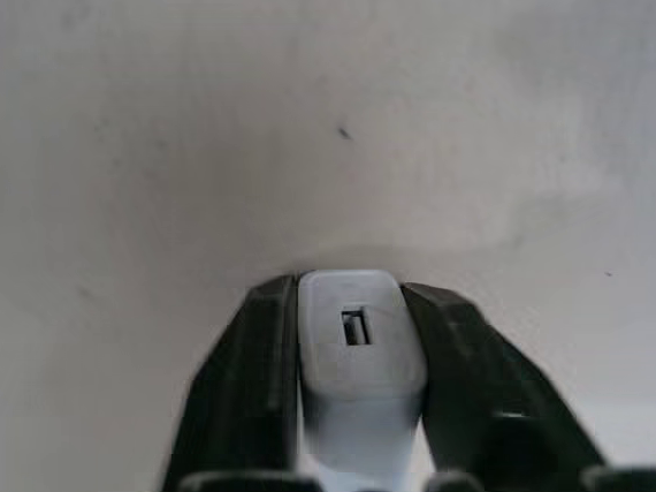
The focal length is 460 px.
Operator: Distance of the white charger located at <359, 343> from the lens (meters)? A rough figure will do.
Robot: 0.09 m
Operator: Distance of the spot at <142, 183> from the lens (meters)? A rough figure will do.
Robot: 0.09 m
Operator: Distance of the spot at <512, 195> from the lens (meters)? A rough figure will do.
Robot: 0.10 m
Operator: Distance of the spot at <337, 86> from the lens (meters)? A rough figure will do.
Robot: 0.09 m
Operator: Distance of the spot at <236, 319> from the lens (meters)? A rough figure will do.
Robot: 0.08 m
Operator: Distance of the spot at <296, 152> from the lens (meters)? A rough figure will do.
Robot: 0.09 m
